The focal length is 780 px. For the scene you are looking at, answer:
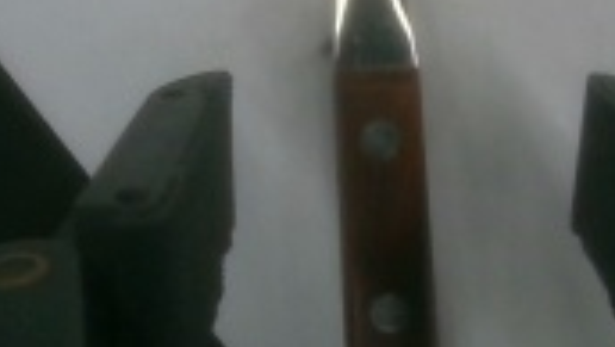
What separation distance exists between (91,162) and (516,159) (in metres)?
0.071

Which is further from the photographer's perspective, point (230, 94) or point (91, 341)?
point (230, 94)

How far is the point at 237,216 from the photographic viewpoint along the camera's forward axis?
0.133 metres

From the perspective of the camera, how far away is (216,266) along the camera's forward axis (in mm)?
95

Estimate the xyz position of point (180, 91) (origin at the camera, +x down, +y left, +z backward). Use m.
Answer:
(-0.011, 0.016, -0.098)

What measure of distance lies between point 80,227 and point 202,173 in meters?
0.019

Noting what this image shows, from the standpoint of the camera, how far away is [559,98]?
123mm

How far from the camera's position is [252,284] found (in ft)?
0.444

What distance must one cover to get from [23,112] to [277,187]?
45 mm

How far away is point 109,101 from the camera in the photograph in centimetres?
13.0

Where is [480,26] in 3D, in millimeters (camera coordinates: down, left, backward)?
(-24, -28, -122)

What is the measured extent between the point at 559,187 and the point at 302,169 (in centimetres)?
4.2

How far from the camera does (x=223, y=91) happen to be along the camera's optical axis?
12.2 cm

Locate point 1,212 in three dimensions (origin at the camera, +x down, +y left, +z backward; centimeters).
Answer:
(0.6, 5.2, -13.7)

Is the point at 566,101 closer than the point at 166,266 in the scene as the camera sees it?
No

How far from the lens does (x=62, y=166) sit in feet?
0.439

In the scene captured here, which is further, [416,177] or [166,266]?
[416,177]

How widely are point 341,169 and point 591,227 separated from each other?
3.9 centimetres

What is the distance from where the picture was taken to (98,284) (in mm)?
72

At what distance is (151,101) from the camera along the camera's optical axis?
95 mm

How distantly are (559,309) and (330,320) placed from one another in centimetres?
3.8
